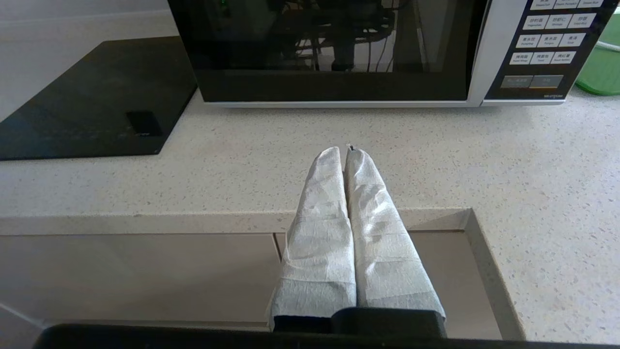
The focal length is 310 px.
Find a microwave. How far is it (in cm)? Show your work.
Pixel: (296, 54)
Endpoints: (187, 53), (589, 53)
Apparent size = 589 − 187 = 402 px
Real size ≈ 50.4 cm
Distance = focal length × real size / apparent size = 310 × 50.4 / 402 = 38.9 cm
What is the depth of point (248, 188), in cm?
38.8
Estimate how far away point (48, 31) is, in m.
0.827
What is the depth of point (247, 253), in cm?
41.9
